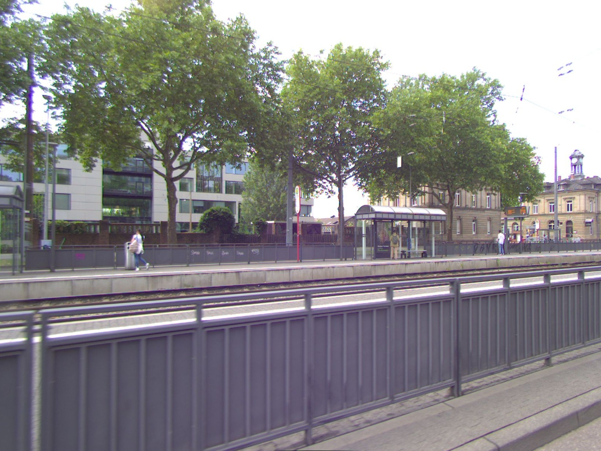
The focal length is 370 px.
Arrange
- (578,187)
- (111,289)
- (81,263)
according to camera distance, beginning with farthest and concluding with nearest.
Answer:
(578,187) → (81,263) → (111,289)

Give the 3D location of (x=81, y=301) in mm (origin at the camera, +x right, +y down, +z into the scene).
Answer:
(-5876, 1963, 10192)

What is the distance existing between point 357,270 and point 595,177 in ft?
278

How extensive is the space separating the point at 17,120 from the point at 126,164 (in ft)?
30.3

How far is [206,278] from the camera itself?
12.7 meters

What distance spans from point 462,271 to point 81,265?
54.0 feet

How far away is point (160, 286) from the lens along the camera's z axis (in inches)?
475

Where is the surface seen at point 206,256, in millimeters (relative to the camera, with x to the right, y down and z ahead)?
(-4301, 1350, 17118)

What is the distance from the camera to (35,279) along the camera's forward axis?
1115 cm

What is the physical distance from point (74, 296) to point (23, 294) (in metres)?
1.50

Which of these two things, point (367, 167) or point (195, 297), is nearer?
point (195, 297)

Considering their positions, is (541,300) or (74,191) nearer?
(541,300)

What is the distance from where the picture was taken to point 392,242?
20813 mm

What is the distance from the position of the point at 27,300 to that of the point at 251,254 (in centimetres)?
924

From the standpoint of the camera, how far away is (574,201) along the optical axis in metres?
70.5

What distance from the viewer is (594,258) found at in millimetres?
23637

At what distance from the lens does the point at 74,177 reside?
59978mm

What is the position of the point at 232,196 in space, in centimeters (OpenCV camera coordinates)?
(-1301, -529, 7198)

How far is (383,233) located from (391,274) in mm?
6716

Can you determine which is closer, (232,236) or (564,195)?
(232,236)

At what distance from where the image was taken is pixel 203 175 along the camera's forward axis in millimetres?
70164

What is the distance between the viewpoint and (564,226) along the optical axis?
72.8 meters

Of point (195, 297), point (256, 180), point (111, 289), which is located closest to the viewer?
point (195, 297)
